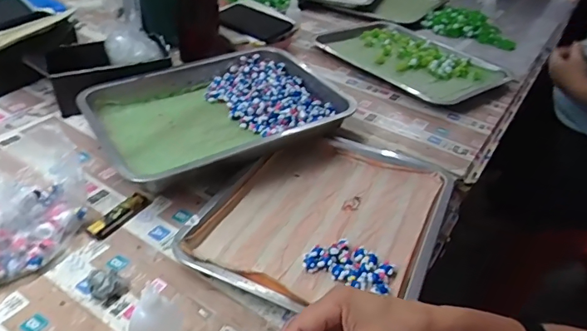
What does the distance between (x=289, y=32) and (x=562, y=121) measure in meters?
0.54

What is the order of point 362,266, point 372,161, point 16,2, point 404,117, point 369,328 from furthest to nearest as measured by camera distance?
point 16,2 > point 404,117 > point 372,161 > point 362,266 > point 369,328

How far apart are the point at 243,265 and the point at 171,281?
0.08m

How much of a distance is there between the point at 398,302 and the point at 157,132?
450 mm

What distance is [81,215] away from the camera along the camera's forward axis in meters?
0.53

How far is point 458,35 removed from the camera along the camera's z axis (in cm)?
98.5

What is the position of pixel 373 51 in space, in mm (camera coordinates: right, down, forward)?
(157, -222, 921)

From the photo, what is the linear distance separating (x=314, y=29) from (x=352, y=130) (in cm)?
38.9

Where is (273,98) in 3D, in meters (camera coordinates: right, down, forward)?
(-0.029, -0.100, 0.702)

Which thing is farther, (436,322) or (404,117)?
(404,117)

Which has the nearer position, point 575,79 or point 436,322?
point 436,322

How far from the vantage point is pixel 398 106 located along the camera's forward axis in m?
0.75

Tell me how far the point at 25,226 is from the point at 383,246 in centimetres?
39.1

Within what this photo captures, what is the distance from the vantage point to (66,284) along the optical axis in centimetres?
47.7

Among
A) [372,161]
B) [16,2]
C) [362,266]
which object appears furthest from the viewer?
[16,2]

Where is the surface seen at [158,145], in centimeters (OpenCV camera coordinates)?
(-18.8, -2.7, 65.5)

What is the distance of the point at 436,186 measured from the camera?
0.62 metres

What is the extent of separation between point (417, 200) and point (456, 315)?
0.26 m

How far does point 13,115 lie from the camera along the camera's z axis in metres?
0.70

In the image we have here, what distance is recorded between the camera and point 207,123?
705 mm

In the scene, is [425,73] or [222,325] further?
[425,73]

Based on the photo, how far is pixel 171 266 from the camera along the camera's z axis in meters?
0.51

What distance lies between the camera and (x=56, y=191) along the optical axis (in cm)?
55.0
